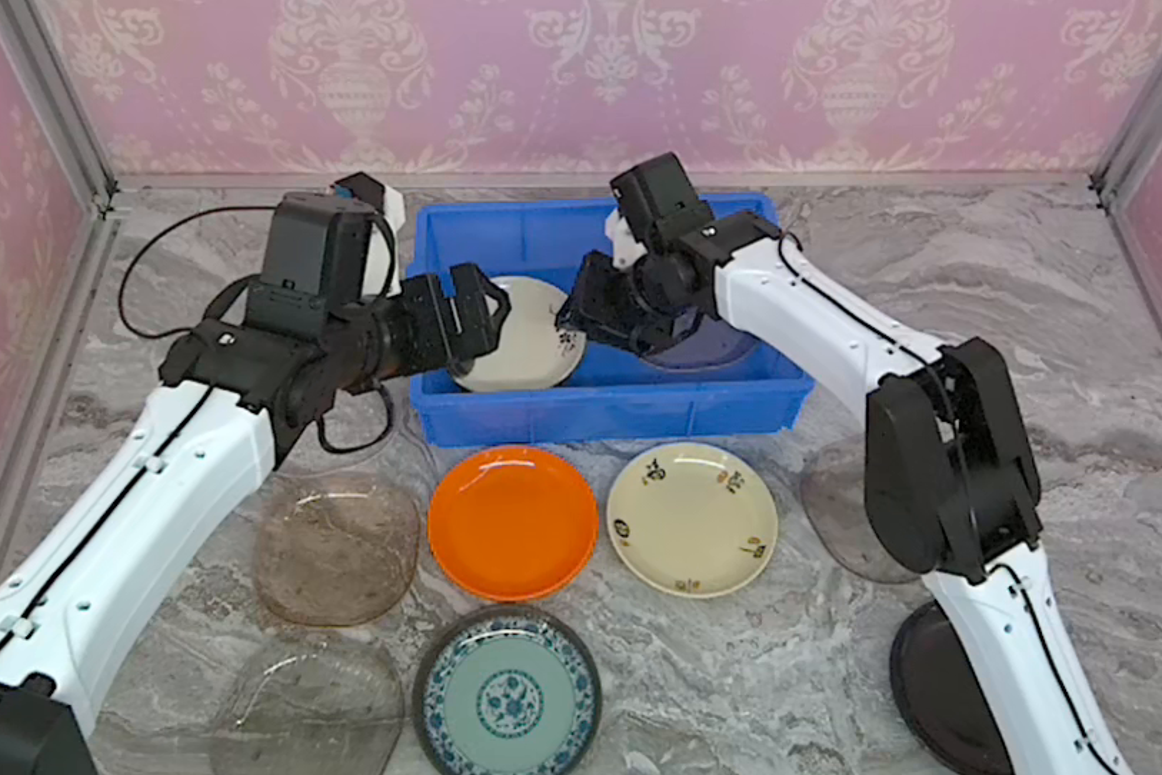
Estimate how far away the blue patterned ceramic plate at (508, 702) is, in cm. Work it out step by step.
Actual span ~ 15.2 cm
Edge pixels: (413, 702), (602, 702)
Span in the image = 602 - 413 = 189 px
Focal length ~ 1060 px
Distance from the camera = focal length * actual span / span in the image = 1060 * 15.2 / 189 = 85.2 cm
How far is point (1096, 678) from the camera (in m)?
0.870
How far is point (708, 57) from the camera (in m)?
1.138
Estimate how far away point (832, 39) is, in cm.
112.0
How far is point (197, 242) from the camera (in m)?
1.187
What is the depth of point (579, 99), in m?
1.181
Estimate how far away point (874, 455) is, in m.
0.660
